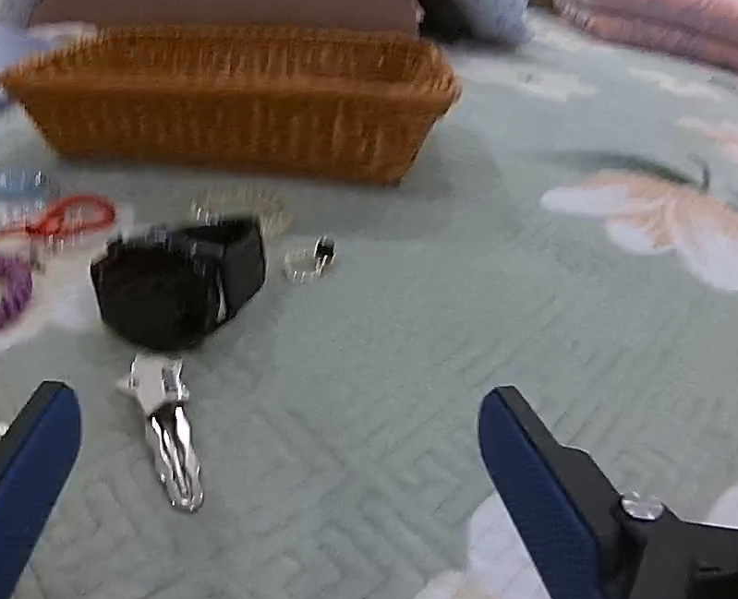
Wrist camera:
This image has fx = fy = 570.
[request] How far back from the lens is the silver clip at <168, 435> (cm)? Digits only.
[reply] 15.7
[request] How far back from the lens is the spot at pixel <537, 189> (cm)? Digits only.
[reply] 34.0
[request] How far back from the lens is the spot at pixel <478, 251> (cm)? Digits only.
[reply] 27.1
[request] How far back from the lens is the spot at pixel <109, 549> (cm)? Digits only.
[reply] 12.7
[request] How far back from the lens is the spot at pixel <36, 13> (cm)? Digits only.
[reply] 71.2
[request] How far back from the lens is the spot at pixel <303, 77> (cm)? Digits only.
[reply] 42.8
